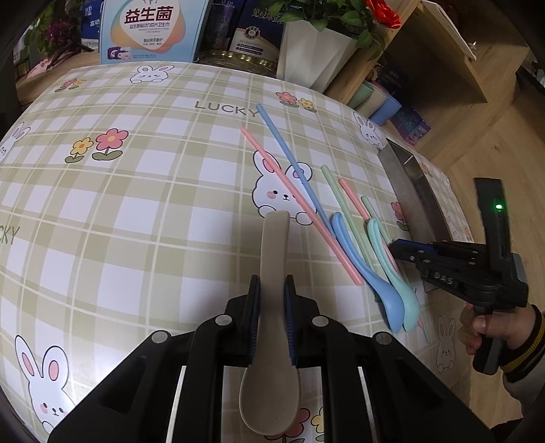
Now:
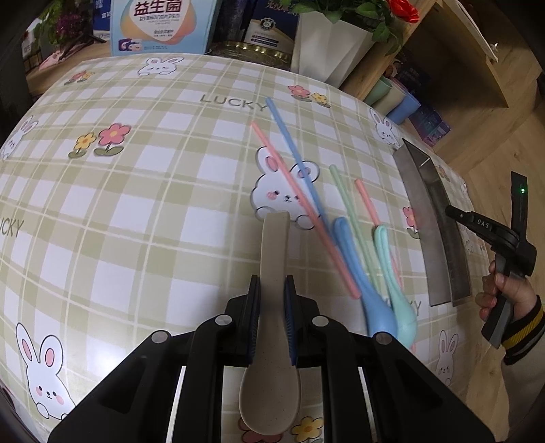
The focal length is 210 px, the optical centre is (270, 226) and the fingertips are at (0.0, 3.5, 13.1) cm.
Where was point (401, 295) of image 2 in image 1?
[401, 280]
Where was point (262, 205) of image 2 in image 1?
[263, 204]
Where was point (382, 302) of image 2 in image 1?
[384, 286]
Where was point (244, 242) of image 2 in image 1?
[250, 239]
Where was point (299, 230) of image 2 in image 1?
[299, 226]
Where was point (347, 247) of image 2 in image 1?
[345, 240]
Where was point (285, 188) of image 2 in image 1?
[283, 188]
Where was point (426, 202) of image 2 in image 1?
[412, 197]
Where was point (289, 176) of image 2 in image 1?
[285, 177]
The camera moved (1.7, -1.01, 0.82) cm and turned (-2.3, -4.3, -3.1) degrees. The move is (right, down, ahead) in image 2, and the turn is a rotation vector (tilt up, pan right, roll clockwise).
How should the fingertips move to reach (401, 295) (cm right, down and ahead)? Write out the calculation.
Same point in image 1: (401, 280)
Lens distortion: too large to triangulate
Depth ≈ 18.7 cm
Right of the camera ≈ 14.2 cm
Down from the camera ≈ 7.5 cm
Offset = (right, down, depth) - fingertips = (14.2, 7.5, 18.7) - (0.0, 3.5, 13.1) = (14.2, 4.0, 5.6) cm
Between the fingers? no
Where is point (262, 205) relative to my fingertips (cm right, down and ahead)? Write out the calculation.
Same point in image 1: (263, 204)
Lens distortion: small
Without the rotation = (263, 204) rotated by (2.3, 4.3, 3.1) degrees = (280, 196)
Parallax in x = 280 - 262 = 18 px
Pixels from centre = 280 - 270 = 10 px
Depth = (focal length × move right - pixels from centre × move ahead) / parallax = (210 × 1.7 - 10 × 0.82) / 18 = (357 - 8.2) / 18 = 348.8 / 18 = 19.4 cm
Right of the camera = (x - centre x) × depth / focal length = (262 - 270) × 19.4 / 210 = -0.7 cm
Down from the camera = (y - centre y) × depth / focal length = (205 - 226) × 19.4 / 210 = -1.9 cm
Offset = (right, down, depth) - fingertips = (-0.7, -1.9, 19.4) - (0.0, 3.5, 13.1) = (-0.7, -5.4, 6.3) cm
Between the fingers? no
